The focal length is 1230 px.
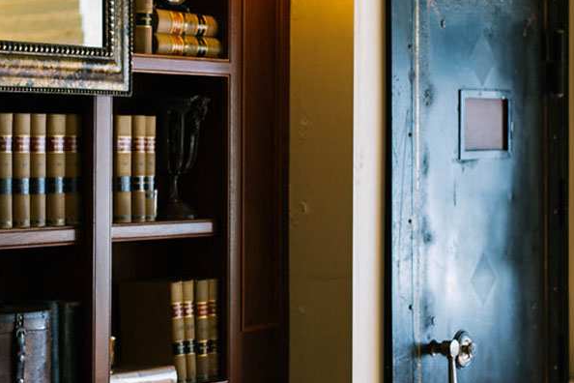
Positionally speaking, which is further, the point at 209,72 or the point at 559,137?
the point at 559,137

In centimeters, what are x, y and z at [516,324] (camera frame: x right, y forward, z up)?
(75, 412, -44)

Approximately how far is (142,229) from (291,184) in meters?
0.57

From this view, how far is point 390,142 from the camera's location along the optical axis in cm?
360

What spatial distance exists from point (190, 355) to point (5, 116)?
89 cm

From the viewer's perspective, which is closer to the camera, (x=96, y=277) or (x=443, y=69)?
(x=96, y=277)

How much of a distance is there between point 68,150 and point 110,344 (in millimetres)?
510

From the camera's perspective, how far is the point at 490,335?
399 centimetres

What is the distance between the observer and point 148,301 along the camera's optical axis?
3350 millimetres

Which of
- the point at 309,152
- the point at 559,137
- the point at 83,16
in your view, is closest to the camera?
the point at 83,16

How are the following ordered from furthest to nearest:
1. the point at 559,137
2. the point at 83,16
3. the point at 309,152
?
the point at 559,137
the point at 309,152
the point at 83,16

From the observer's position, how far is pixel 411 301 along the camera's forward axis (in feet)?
12.1

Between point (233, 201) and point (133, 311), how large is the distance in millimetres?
418

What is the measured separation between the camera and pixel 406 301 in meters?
3.66

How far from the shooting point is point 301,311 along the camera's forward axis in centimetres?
361

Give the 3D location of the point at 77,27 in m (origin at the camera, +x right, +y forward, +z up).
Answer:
(-0.52, 3.01, 0.41)

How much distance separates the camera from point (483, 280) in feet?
13.0

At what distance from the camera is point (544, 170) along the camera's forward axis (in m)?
4.27

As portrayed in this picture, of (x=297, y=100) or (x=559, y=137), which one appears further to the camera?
(x=559, y=137)

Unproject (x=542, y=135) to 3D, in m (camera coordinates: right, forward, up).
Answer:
(0.86, 4.26, 0.19)

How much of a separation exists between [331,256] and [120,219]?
0.66 meters

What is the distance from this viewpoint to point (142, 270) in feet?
11.6

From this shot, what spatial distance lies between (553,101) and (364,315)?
1223 mm
